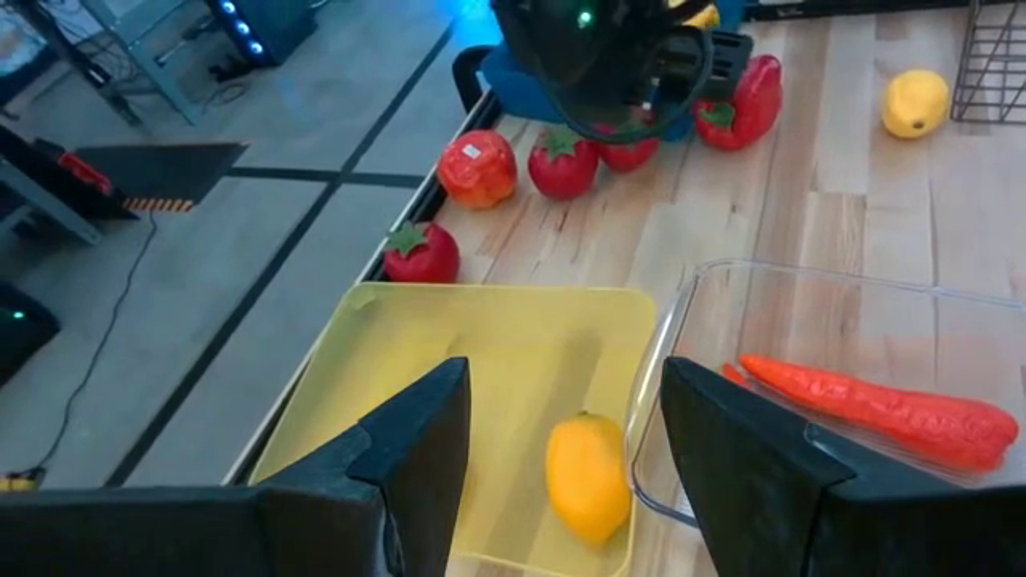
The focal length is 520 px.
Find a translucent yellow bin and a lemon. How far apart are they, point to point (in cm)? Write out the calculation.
Translucent yellow bin: pixel (550, 342), depth ≈ 42.6 cm
Lemon: pixel (917, 88), depth ≈ 43.5 cm
Offset across the image ≈ 37.8 cm
Depth offset = 43.5 - 42.6 = 0.9 cm
Straight-line distance = √(offset across the image² + depth offset²) = √(37.8² + 0.9²) = 37.8 cm
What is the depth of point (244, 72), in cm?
317.8
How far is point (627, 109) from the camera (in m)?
0.350
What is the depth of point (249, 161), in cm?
249.8
